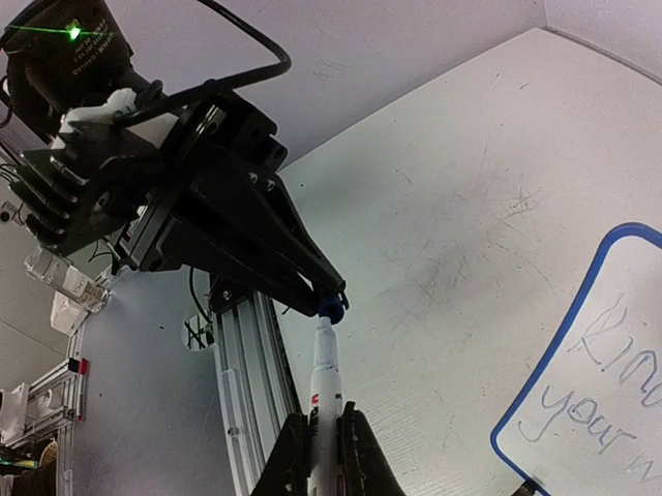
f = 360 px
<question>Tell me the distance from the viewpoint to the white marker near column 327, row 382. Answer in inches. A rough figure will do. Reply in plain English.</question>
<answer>The camera is 4 in from the white marker near column 327, row 382.</answer>
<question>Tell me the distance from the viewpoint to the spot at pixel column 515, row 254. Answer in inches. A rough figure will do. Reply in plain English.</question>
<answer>14 in from the camera.</answer>
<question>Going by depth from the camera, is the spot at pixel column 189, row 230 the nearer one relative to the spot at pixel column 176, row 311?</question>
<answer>Yes.</answer>
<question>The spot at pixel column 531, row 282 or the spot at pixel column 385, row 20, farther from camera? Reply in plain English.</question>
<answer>The spot at pixel column 385, row 20 is further.</answer>
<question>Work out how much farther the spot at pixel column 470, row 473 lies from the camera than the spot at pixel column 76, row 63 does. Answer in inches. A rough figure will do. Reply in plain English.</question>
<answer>5 in behind.</answer>
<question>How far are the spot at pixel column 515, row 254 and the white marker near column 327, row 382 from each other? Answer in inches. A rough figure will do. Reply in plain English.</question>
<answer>roughly 13 in</answer>
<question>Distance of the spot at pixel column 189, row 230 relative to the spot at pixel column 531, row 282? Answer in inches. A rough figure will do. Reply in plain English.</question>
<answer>I get 13 in.</answer>
